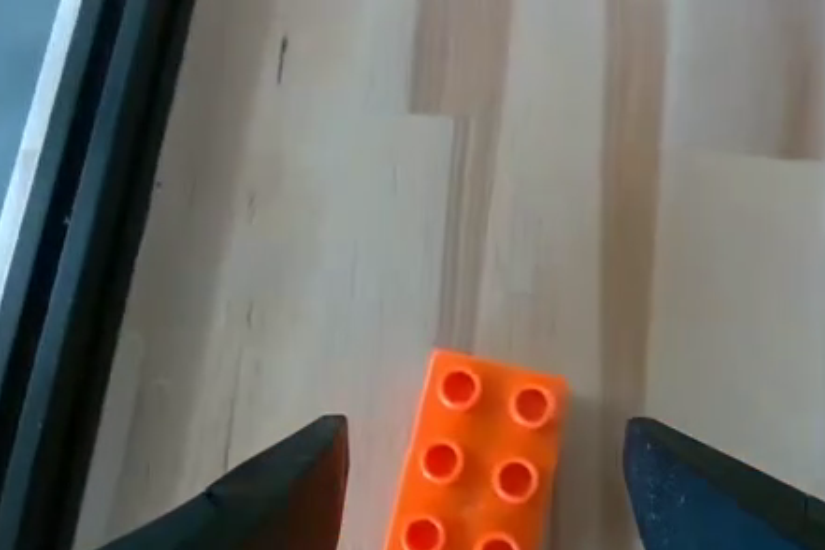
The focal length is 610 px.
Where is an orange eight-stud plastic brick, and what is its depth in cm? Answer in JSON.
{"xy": [466, 506], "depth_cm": 12.4}
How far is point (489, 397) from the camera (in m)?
0.128
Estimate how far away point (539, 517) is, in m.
0.124
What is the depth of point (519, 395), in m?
0.127
